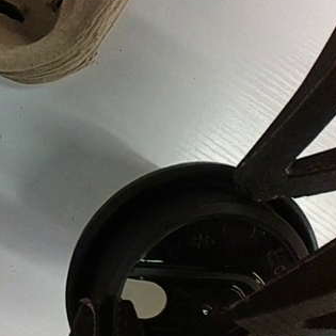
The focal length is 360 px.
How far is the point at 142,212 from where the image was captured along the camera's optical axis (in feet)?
0.362

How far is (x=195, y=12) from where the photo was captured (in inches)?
9.09

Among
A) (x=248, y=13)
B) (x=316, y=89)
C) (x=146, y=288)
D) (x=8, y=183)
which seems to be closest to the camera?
(x=316, y=89)

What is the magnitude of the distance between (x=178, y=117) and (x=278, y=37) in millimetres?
97

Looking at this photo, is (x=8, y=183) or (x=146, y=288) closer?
(x=146, y=288)

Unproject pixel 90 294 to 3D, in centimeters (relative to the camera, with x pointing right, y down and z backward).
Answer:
(-2.2, 3.9, -10.4)

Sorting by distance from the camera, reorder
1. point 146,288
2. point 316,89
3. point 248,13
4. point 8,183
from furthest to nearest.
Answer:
point 248,13 → point 8,183 → point 146,288 → point 316,89

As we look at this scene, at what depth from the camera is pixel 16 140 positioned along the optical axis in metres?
0.214

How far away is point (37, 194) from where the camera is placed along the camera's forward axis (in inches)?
8.61

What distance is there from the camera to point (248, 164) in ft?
0.336

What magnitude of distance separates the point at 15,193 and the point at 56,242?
0.041 meters

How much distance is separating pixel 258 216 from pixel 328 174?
0.081ft

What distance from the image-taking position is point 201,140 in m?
0.236

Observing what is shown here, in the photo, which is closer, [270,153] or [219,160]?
[270,153]

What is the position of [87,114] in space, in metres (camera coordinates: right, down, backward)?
(-0.050, -0.033, -0.222)

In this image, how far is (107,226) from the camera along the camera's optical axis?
11.0 centimetres

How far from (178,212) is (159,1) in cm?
17.4

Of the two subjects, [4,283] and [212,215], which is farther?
[4,283]

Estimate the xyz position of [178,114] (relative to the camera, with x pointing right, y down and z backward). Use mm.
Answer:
(7, -34, -232)

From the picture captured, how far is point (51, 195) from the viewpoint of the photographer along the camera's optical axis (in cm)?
22.0

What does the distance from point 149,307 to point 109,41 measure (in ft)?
0.569

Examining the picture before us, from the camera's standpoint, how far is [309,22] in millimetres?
248

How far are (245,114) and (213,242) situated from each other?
0.150m
